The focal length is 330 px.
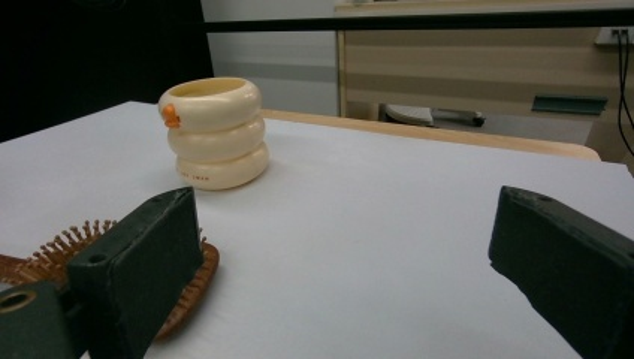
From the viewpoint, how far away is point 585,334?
6.7cm

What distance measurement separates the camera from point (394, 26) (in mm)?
1036

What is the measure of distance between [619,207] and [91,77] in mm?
1651

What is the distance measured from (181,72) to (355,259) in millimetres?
1517

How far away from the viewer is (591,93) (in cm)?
113.2

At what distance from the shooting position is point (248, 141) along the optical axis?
12.91 inches

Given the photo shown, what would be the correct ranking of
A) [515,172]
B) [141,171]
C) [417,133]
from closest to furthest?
1. [515,172]
2. [141,171]
3. [417,133]

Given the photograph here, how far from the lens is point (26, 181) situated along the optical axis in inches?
15.20

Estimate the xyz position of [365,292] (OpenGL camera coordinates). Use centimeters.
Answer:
(3.3, -7.5, -21.5)

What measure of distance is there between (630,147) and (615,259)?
1.51 meters

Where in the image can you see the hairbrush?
(71, 250)

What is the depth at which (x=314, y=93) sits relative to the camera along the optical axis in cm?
159.2

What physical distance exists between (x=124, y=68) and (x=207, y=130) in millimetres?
1417

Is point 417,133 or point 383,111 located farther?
point 383,111

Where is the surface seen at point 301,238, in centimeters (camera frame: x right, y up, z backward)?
(-1.2, -4.8, -26.6)

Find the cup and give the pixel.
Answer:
(216,132)

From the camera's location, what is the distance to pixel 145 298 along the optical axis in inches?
2.63

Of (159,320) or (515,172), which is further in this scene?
(515,172)

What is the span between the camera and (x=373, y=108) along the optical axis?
6.271 ft
